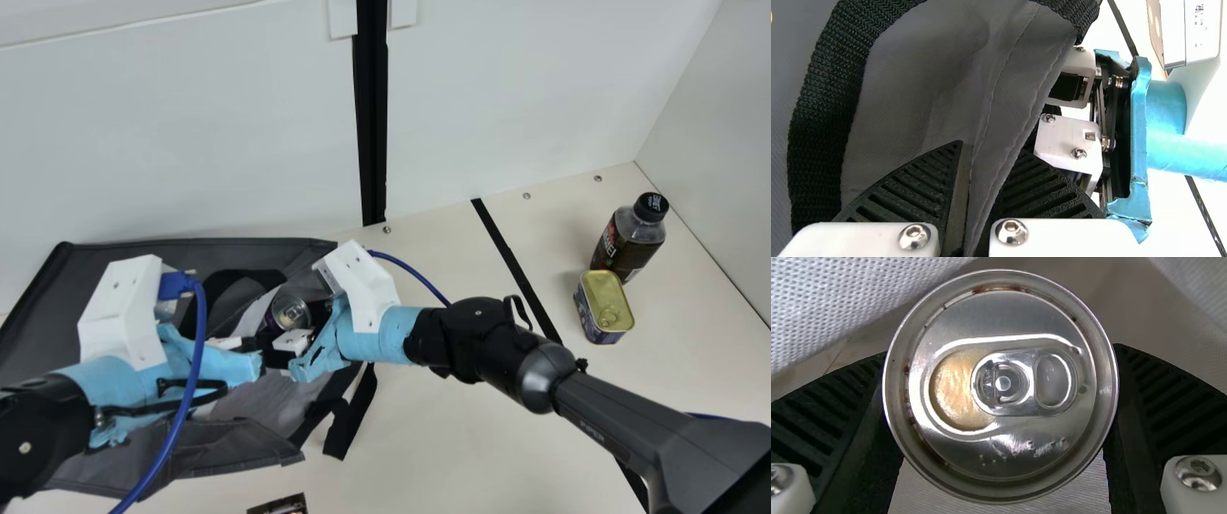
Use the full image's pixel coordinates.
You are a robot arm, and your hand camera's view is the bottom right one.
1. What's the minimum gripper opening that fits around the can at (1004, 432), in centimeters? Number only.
5.5
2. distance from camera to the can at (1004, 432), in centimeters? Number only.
9.0
